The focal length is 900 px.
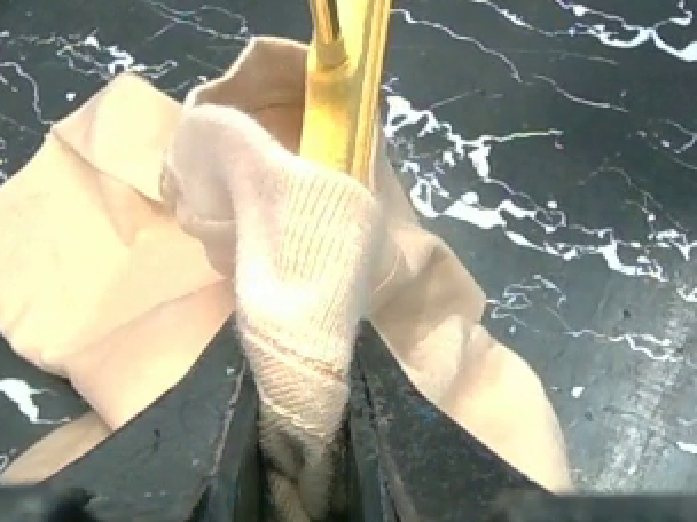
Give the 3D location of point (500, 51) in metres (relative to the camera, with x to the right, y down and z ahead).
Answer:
(0.086, -0.119, 0.509)

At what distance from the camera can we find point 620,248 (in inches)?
18.60

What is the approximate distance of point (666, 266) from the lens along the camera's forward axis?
469 mm

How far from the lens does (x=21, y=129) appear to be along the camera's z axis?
0.495m

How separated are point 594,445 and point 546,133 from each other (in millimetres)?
167

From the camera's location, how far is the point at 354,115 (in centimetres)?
12.4

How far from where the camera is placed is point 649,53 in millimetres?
508

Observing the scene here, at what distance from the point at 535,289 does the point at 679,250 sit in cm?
7.9

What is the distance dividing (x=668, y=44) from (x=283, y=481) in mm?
461

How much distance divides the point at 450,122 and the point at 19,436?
0.278 m

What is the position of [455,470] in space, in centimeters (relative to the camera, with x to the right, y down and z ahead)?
(1.0, 1.9, 8.5)

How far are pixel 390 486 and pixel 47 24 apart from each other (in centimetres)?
49.7

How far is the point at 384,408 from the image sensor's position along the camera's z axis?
0.102 meters

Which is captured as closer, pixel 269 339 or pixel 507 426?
pixel 269 339

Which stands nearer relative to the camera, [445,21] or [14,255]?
[14,255]

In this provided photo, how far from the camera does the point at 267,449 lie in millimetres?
118

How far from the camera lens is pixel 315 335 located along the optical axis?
0.112 metres

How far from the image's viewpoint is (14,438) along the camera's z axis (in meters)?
0.443

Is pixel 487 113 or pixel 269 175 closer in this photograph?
pixel 269 175

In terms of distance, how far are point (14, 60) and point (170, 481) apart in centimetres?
48.4

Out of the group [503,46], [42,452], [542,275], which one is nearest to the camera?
[42,452]

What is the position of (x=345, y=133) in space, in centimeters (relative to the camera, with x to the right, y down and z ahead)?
(-0.1, -1.7, 12.3)

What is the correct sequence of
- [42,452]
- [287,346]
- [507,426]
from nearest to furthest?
[287,346] < [507,426] < [42,452]
